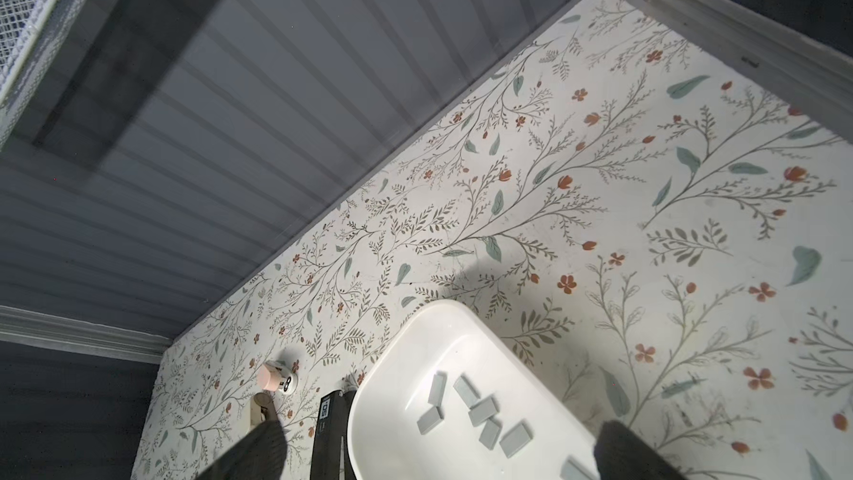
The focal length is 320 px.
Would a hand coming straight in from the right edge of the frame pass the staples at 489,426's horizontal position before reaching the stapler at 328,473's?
yes

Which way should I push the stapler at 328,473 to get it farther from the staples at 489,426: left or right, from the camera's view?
left

